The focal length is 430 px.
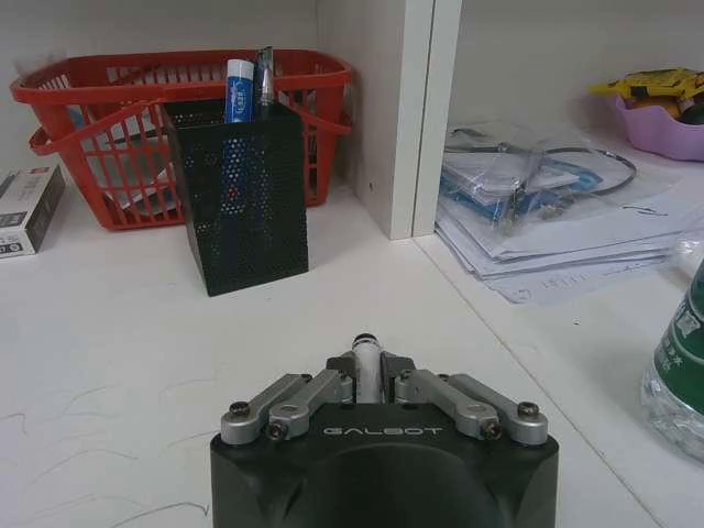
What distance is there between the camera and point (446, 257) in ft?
1.063

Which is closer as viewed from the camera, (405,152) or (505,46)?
(405,152)

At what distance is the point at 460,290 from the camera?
289mm

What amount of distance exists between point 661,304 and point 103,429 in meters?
0.331

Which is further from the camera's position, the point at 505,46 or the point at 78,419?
the point at 505,46

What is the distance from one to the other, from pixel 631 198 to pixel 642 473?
281 mm

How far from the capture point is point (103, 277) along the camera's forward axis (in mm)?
299

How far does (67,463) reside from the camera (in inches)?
7.16

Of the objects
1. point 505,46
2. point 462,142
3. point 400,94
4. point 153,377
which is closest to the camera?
point 153,377

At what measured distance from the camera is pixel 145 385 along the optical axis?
21.9 centimetres

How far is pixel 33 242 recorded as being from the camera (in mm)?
327

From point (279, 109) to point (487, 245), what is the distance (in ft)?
0.565

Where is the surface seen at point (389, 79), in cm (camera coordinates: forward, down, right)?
(29.6, -13.0, 3.0)

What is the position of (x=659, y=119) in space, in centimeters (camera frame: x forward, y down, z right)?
(48.4, -16.8, 35.6)

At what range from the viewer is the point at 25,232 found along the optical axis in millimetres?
319

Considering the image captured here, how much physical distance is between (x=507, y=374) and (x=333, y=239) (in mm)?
173

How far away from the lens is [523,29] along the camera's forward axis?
0.528 m

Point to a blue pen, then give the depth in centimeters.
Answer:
[240, 88], 27.3 centimeters

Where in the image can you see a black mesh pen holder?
(240, 197)
